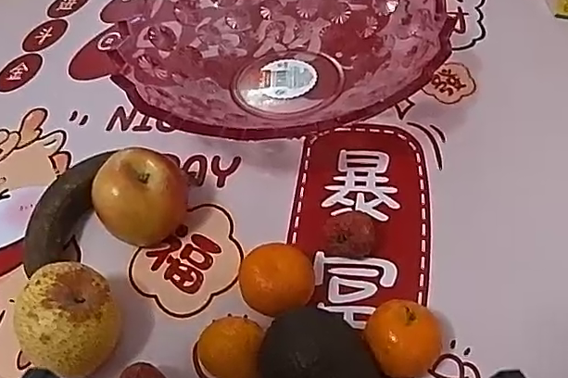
Operator: The dark avocado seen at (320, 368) stays where it is. Does the red-yellow apple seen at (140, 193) need to be moved left or right to reach it?
a. left
b. right
Robot: b
Operator: For the dark avocado to end up at the yellow pear-like fruit seen at (68, 322), does it shift right or left?
a. right
b. left
Robot: b
Operator: Keeping the camera still, which direction would the dark elongated fruit seen at (63, 205) have to move to be centred left-to-right in the image? Pick left or right.
a. left
b. right
Robot: b
Operator: Is the 2.6 centimetres opening of the gripper wide enough for the red-yellow apple?
a. No
b. Yes
Robot: a
